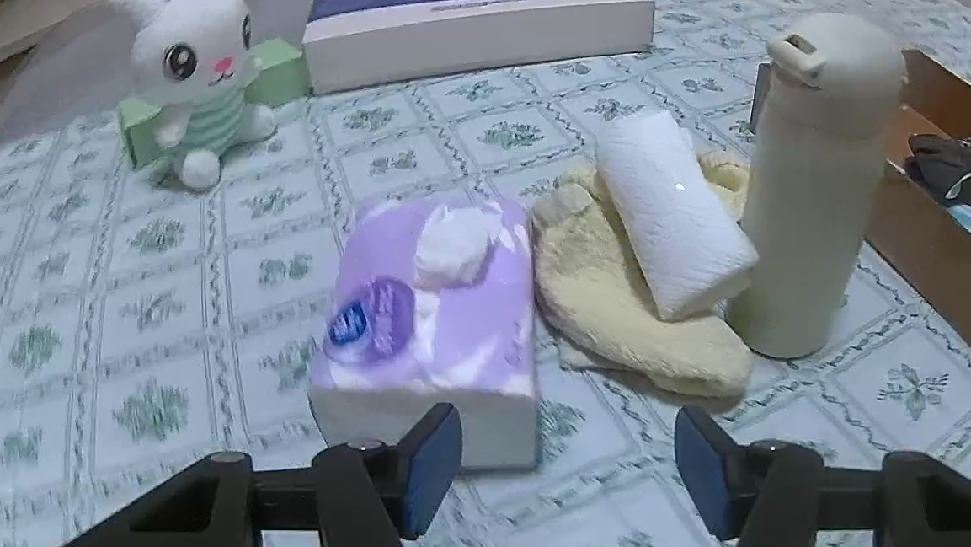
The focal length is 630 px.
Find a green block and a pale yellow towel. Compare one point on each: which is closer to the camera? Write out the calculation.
Green block: at (281, 82), depth ≈ 54.6 cm
Pale yellow towel: at (594, 295), depth ≈ 34.0 cm
Comparison: 34.0 < 54.6
Answer: pale yellow towel
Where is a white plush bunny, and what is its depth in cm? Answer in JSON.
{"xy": [192, 62], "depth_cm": 39.6}
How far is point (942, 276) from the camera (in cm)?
35.6
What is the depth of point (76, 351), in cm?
31.4
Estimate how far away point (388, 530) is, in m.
0.072
